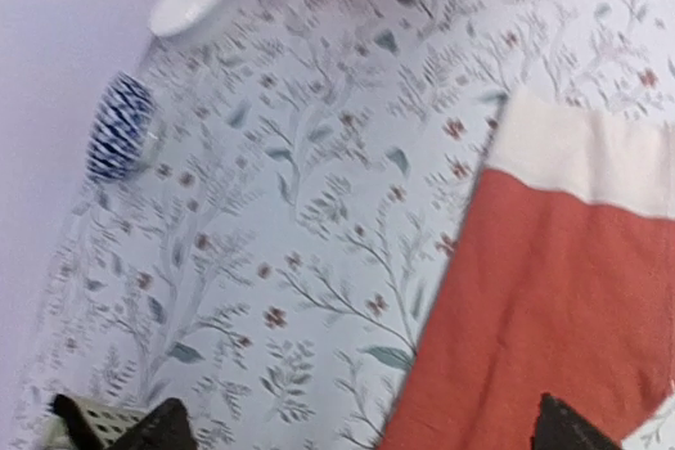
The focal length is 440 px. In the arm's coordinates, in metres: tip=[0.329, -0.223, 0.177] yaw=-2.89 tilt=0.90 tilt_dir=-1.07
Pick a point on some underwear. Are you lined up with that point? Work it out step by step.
Underwear: pixel (561, 300)
Going straight down, the gripper lands at: (449, 400)
Error right in the image ~ 0.074 m
Error up in the image ~ 0.055 m
Image right, in the arm's axes = (cos(yaw), sin(yaw)) = (cos(-2.89), sin(-2.89)) = (-0.969, -0.249)
Image up, in the arm's axes = (-sin(yaw), cos(yaw)) = (0.249, -0.969)
Move = error right * image right + error up * image up = 0.074 * (-0.969, -0.249) + 0.055 * (0.249, -0.969) = (-0.058, -0.072) m
Target = tip + move = (0.329, -0.223) + (-0.058, -0.072) = (0.271, -0.295) m
Length of the move = sqrt((-0.058)**2 + (-0.072)**2) = 0.092 m
Lined up (within 0.02 m)? 0.092 >= 0.02, so no
